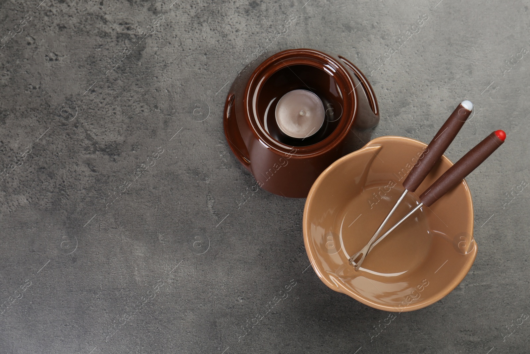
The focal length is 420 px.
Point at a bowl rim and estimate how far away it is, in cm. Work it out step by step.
Pixel: (356, 294)
Edge pixels: (315, 181), (453, 288)
Span in the image = √((453 - 315)² + (288 - 181)²) = 175 px
Real span ≈ 11.3 cm
Depth = focal length · real span / span in the image = 420 · 11.3 / 175 = 27.1 cm
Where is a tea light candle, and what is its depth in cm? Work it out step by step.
Pixel: (300, 113)
Edge pixels: (276, 119), (323, 108)
Span in the image = √((323 - 276)² + (119 - 108)²) = 48 px
Real span ≈ 3.7 cm
Depth = focal length · real span / span in the image = 420 · 3.7 / 48 = 32.4 cm
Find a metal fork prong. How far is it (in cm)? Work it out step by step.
Pixel: (377, 233)
Edge pixels: (354, 265), (406, 189)
Span in the image = √((406 - 354)² + (265 - 189)²) = 92 px
Real span ≈ 6.6 cm
Depth = focal length · real span / span in the image = 420 · 6.6 / 92 = 30.1 cm
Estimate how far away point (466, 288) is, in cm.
37.2
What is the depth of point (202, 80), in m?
0.388
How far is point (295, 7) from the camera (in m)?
0.385
